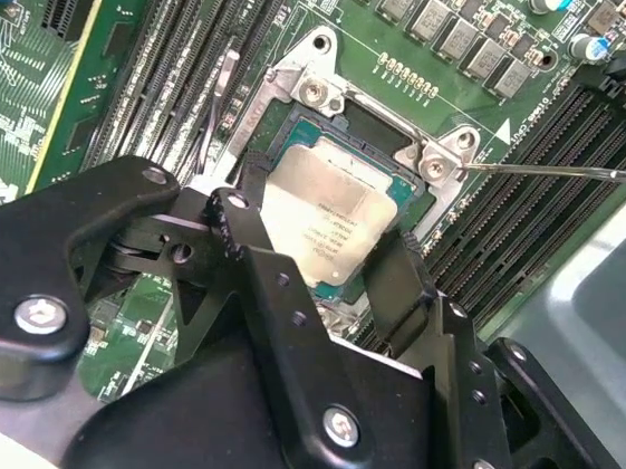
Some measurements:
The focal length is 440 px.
Looking through the camera, the surface at <599, 131> is about 6 inches away.
In the comparison between the surface at <345, 449> and the surface at <572, 131>, the closer to the camera is the surface at <345, 449>.
From where the picture was taken, the surface at <500, 277> is about 7 inches away.
The surface at <557, 152> lies at roughly 6 inches from the camera.
Along the camera's viewing axis, the surface at <589, 63> is 5 inches out.
Between the surface at <557, 152> and the surface at <345, 449>, the distance is 5 inches.
A string stretched from the surface at <599, 131> to the surface at <500, 277> would measure 2 inches.
In the real scene, the surface at <328, 433> and the surface at <589, 63> are separated by 5 inches, point to point.
